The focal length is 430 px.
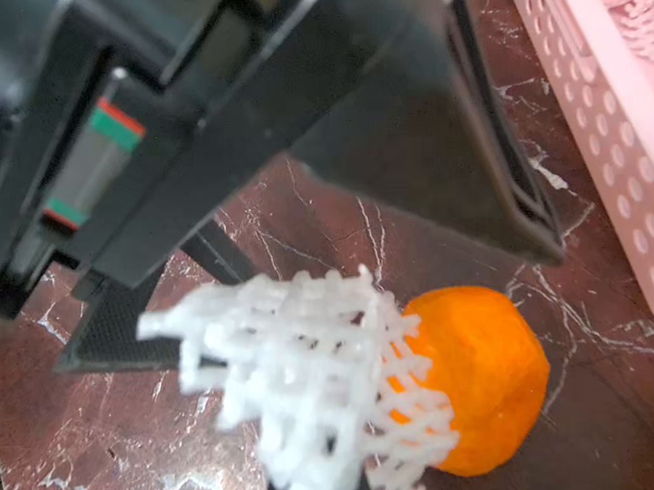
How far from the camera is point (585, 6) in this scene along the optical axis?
0.501ft

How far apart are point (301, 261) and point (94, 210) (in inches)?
6.78

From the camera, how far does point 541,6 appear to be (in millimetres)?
215

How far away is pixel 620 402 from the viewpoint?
183mm

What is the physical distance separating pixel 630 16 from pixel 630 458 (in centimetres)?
20.6

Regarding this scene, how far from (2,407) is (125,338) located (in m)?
0.173

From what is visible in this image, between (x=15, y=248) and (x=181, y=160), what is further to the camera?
(x=15, y=248)

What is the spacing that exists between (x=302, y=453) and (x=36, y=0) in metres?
0.082

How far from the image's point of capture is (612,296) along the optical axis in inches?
7.71

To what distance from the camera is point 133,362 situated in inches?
5.02

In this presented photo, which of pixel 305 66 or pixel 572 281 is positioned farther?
pixel 572 281

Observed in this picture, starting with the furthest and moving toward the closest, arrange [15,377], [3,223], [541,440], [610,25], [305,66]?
[15,377], [541,440], [610,25], [3,223], [305,66]

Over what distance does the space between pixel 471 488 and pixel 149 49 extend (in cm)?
19.2

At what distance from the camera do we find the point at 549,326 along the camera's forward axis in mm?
198

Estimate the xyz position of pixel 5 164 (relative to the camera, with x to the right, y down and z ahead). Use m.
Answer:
(-0.046, -0.011, 0.059)

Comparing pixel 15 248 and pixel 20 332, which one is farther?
pixel 20 332

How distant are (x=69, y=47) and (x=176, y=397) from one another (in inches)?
8.06

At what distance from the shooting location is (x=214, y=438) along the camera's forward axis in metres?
0.212

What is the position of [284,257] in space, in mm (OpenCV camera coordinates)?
(-23, 5, 236)

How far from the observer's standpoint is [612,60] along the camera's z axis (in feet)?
0.469

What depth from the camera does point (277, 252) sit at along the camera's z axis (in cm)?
23.8

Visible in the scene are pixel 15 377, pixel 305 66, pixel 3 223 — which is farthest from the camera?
pixel 15 377

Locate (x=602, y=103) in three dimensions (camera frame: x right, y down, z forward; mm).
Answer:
(114, -55, 176)
